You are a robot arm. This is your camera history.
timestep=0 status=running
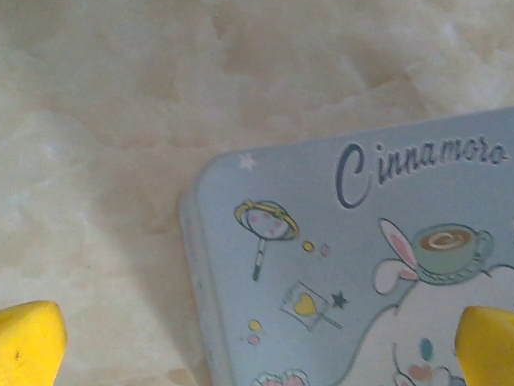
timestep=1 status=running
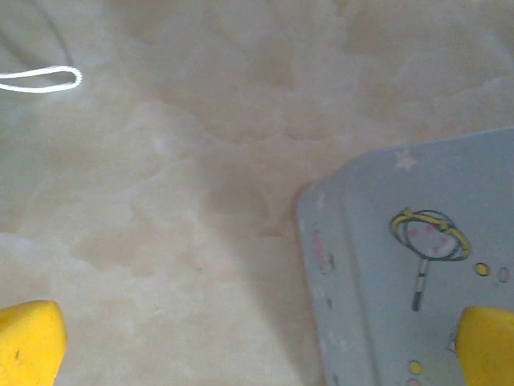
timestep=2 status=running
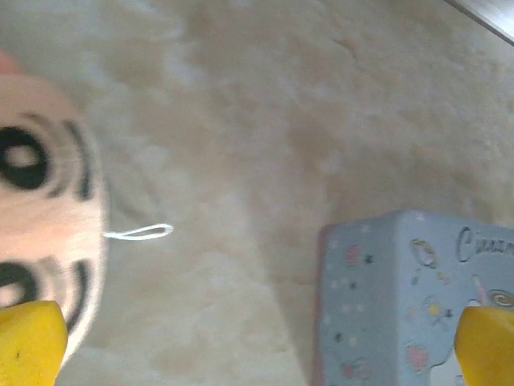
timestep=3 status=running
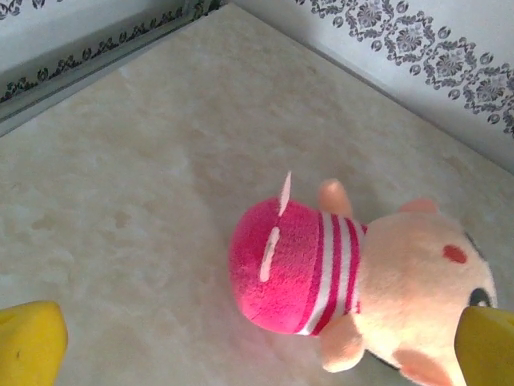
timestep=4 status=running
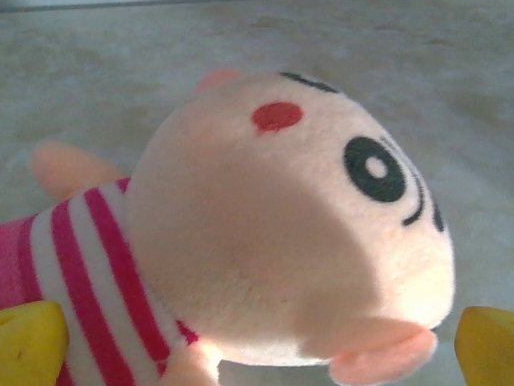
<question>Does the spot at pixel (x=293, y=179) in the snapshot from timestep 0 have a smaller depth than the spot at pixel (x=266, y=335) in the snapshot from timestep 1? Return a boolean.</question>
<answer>true</answer>
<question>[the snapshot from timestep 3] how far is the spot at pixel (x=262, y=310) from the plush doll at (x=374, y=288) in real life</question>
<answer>0.067 m</answer>
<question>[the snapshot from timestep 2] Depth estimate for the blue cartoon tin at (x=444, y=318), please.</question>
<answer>0.221 m</answer>
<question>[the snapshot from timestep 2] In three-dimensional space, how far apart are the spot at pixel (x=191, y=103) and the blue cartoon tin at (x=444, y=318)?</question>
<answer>0.199 m</answer>
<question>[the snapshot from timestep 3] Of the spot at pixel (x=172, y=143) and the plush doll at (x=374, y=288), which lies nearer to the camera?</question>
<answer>the plush doll at (x=374, y=288)</answer>
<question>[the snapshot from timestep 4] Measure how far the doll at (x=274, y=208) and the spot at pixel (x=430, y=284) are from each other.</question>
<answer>0.050 m</answer>
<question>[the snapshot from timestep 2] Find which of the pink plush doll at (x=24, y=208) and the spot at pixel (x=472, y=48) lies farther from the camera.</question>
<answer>the spot at pixel (x=472, y=48)</answer>
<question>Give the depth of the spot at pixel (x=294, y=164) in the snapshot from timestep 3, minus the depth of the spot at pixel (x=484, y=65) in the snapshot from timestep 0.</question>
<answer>0.113 m</answer>
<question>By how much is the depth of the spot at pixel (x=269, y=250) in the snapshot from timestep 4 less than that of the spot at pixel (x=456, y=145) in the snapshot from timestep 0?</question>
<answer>0.053 m</answer>
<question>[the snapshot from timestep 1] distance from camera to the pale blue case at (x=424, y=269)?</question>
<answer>0.102 m</answer>
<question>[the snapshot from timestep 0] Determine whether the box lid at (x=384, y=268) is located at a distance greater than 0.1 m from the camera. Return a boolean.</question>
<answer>true</answer>
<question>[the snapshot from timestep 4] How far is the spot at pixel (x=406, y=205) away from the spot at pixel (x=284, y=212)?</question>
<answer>0.037 m</answer>
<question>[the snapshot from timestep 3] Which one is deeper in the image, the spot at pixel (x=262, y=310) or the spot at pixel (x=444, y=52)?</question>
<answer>the spot at pixel (x=444, y=52)</answer>
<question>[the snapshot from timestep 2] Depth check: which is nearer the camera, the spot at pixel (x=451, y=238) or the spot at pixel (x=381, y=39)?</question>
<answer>the spot at pixel (x=451, y=238)</answer>
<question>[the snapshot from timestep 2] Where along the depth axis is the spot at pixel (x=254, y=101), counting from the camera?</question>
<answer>0.276 m</answer>
